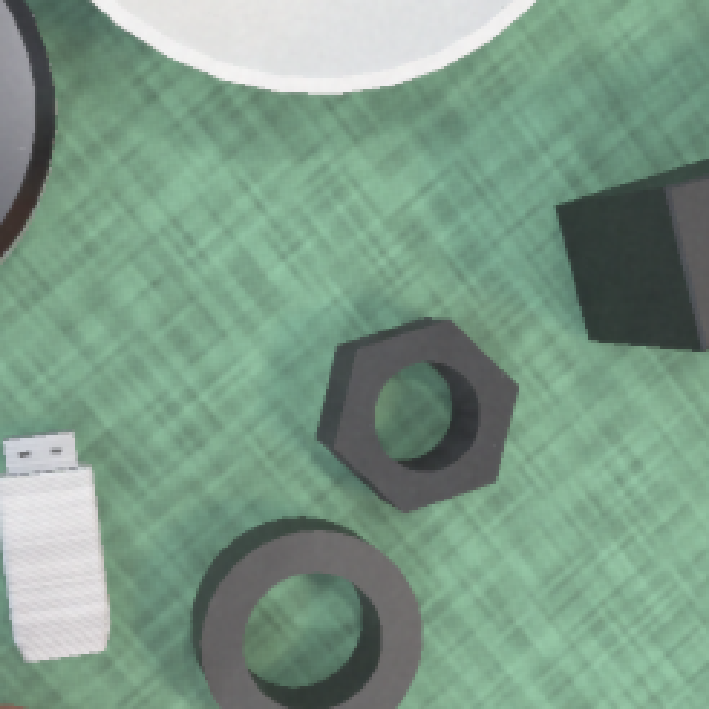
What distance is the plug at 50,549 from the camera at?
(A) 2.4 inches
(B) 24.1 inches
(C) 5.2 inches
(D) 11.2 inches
(D)
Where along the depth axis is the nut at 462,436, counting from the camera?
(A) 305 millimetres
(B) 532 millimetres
(A)
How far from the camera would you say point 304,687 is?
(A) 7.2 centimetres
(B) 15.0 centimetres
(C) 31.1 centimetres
(C)
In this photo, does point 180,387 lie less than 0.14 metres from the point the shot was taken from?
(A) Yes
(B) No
(B)
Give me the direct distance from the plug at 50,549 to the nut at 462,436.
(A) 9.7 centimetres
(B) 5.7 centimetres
(A)
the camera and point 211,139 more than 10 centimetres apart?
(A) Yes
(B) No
(A)
